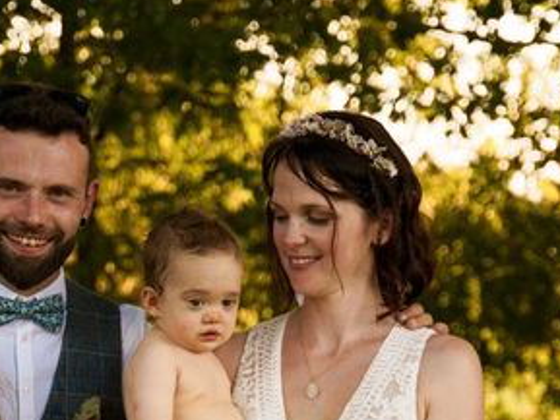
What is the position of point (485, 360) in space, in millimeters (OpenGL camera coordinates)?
(953, -702, -9456)

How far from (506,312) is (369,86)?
174cm

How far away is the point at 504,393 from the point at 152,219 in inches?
101

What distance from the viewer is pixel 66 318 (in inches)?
159

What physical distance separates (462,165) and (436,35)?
2.72 feet

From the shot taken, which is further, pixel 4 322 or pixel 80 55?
pixel 80 55

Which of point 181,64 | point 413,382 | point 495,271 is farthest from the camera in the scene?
point 495,271

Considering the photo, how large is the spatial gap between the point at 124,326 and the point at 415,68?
4.93m

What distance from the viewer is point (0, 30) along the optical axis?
7.62m

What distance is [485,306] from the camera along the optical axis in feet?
30.7

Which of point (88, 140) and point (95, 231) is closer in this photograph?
point (88, 140)

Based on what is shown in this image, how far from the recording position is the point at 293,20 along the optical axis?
802cm

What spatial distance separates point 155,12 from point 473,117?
1922 millimetres

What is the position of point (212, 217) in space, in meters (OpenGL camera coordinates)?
(-0.13, -0.01, -3.85)

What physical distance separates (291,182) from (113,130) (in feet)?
16.0

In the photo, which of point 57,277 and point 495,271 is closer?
point 57,277

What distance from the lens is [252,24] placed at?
8303 mm

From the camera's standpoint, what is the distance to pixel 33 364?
4.00 metres

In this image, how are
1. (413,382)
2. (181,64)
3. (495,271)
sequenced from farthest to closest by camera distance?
(495,271) → (181,64) → (413,382)

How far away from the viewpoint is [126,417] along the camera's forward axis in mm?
3915

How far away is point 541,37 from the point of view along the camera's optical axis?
8480 millimetres

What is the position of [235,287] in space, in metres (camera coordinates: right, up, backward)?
(-0.08, -0.15, -3.85)

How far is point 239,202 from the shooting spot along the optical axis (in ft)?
32.4
